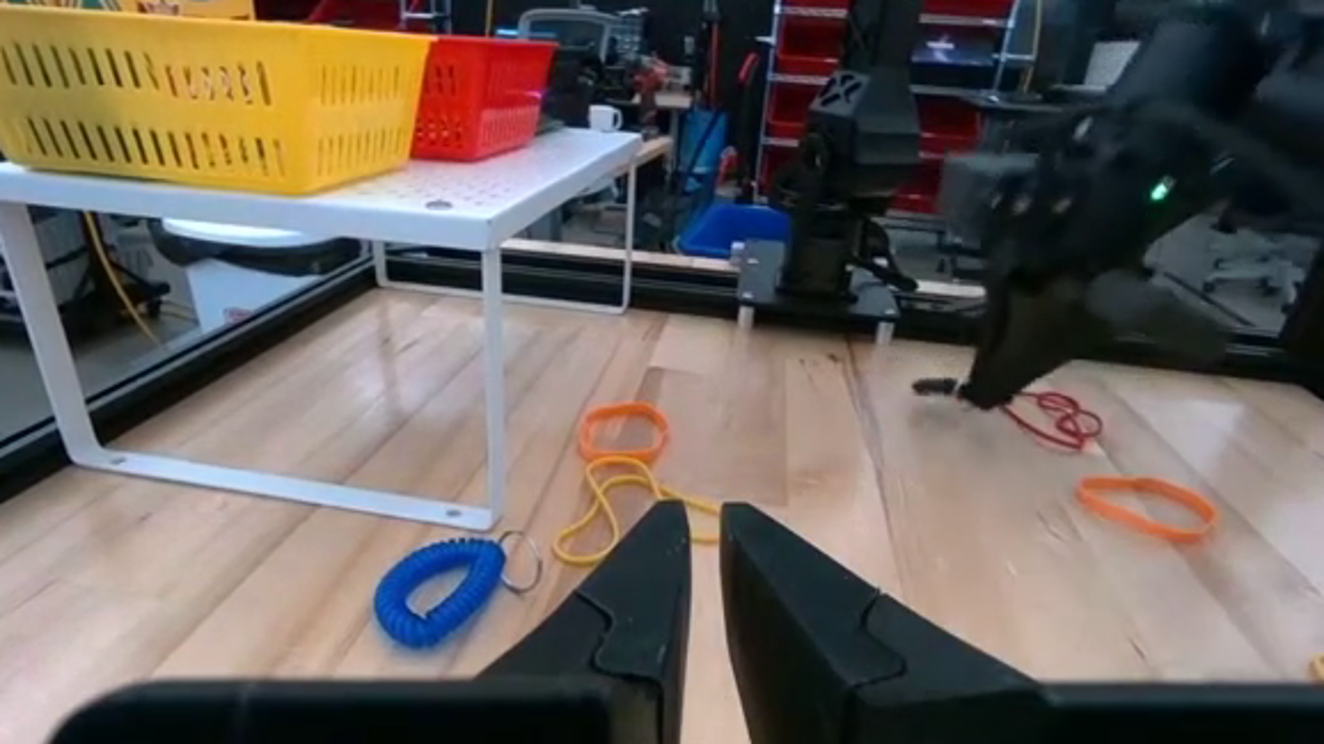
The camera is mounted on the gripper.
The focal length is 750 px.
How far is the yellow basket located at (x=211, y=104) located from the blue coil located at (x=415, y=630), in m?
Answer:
Approximately 0.194 m.
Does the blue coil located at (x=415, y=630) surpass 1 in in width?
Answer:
Yes.
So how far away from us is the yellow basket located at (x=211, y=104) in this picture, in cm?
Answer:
Approximately 25.2 cm.
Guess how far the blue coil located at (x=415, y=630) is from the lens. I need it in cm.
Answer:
Approximately 25.6 cm.
